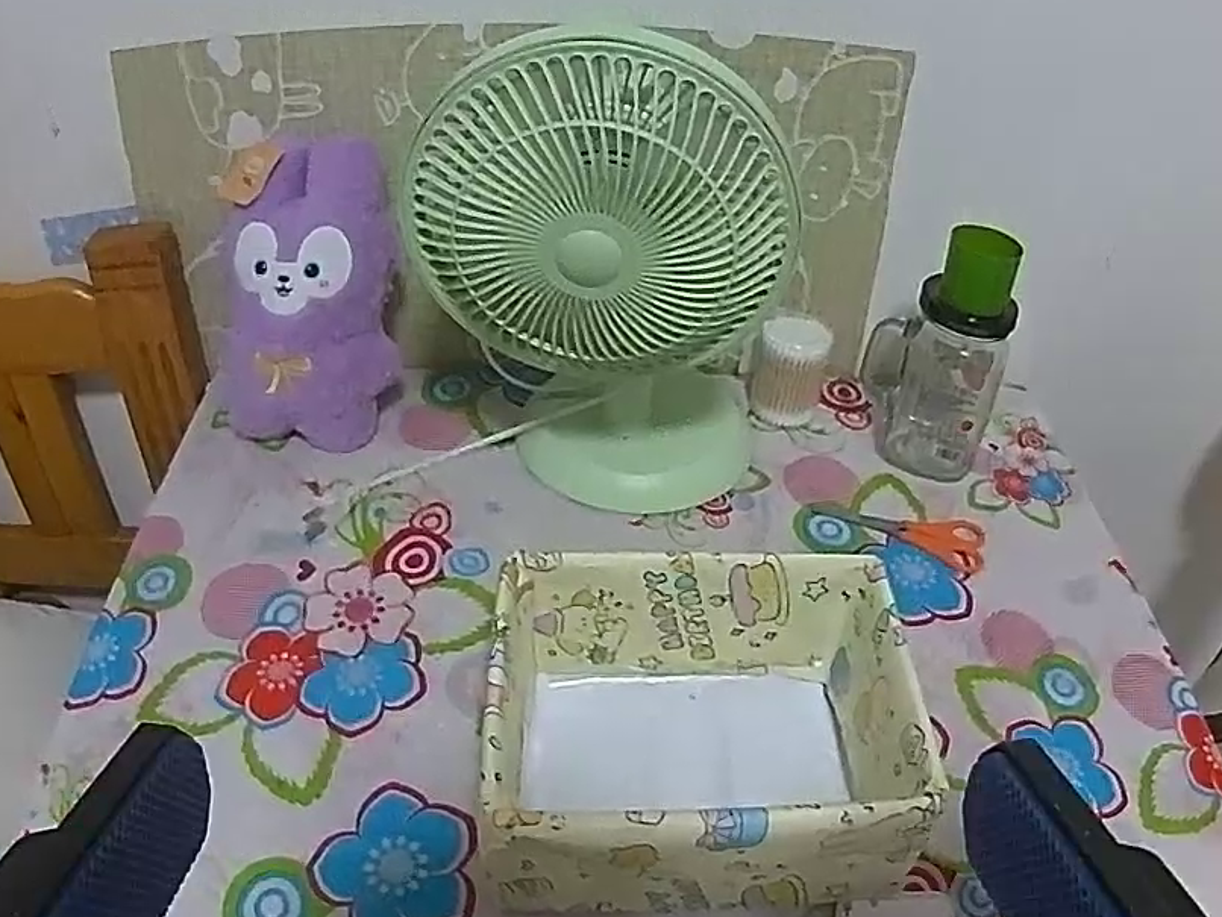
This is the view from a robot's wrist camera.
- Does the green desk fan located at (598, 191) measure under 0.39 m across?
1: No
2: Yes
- 2
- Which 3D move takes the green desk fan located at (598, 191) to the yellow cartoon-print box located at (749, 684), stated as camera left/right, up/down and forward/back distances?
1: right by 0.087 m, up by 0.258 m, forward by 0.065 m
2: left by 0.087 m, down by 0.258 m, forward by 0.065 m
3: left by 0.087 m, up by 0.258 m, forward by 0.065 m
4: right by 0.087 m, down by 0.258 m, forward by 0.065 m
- 4
